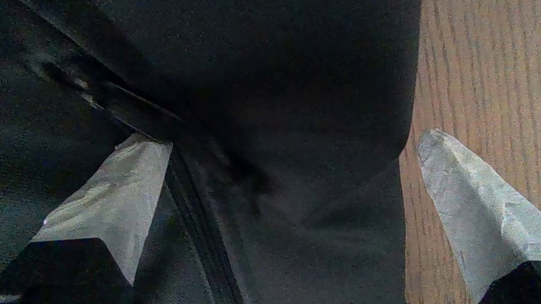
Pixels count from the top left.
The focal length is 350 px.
Find out if the spot at pixel [510, 71] is farther than 0.3 m from the camera
=> no
Q: distance between the spot at pixel [485, 114] and the spot at pixel [510, 71]?
=> approx. 0.029 m
Estimate the distance between the camera and the spot at pixel [505, 110].
=> approx. 0.216 m
How far does the spot at pixel [485, 114] lie from the point of view of this shot?
=> approx. 0.213 m
